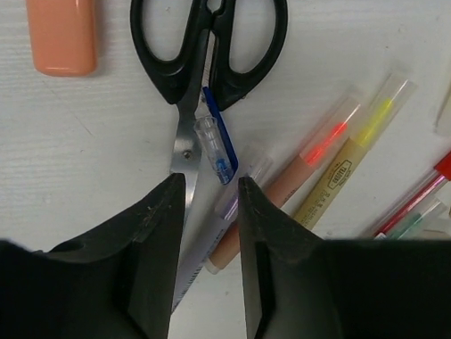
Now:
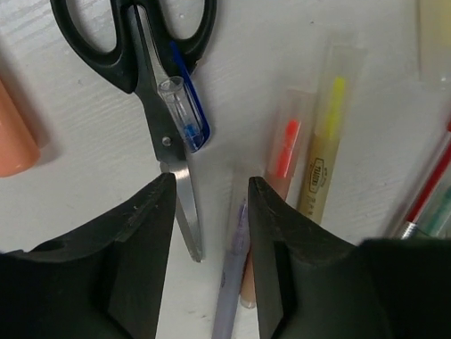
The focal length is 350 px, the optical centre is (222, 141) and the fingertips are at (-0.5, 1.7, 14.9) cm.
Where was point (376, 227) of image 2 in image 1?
[351, 231]
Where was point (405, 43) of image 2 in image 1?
[439, 92]
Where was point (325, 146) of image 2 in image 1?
[356, 152]
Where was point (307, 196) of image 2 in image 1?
[322, 190]
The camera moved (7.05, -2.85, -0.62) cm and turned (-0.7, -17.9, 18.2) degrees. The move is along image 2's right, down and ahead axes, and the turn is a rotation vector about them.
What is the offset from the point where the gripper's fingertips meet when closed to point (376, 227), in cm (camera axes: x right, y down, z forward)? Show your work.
In image 1: (351, 231)
Lens distortion: small
With the camera's turn undone = (351, 231) rotated by (0.7, 17.9, -18.2) degrees = (522, 171)
Disparity in x = 522 - 376 = 146 px
Pixels from centre = 522 - 222 = 300 px
Depth = (focal length × move right - pixels from centre × move ahead) / disparity = (350 × 7.05 - 300 × (-0.62)) / 146 = (2467.5 - (-186)) / 146 = 2653.5 / 146 = 18.2 cm
Right of the camera = (x - centre x) × depth / focal length = (376 - 222) × 18.2 / 350 = 8.0 cm
Down from the camera = (y - centre y) × depth / focal length = (227 - 141) × 18.2 / 350 = 4.5 cm
Offset = (right, down, depth) - fingertips = (8.0, 4.5, 18.2) - (-0.5, 1.7, 14.9) = (8.5, 2.8, 3.3) cm
Would the fingertips close on that exact spot? no
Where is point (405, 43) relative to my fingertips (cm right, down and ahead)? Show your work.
In image 1: (439, 92)
Lens distortion: small
With the camera's turn undone = (439, 92) rotated by (0.7, 17.9, -18.2) degrees = (594, -33)
Disparity in x = 594 - 405 = 189 px
Pixels from centre = 594 - 222 = 372 px
Depth = (focal length × move right - pixels from centre × move ahead) / disparity = (350 × 7.05 - 372 × (-0.62)) / 189 = (2467.5 - (-230.64)) / 189 = 2698.14 / 189 = 14.3 cm
Right of the camera ≈ 7.6 cm
Down from the camera ≈ -4.1 cm
Offset = (right, down, depth) - fingertips = (7.6, -4.1, 14.3) - (-0.5, 1.7, 14.9) = (8.1, -5.8, -0.6) cm
Would the fingertips close on that exact spot? no
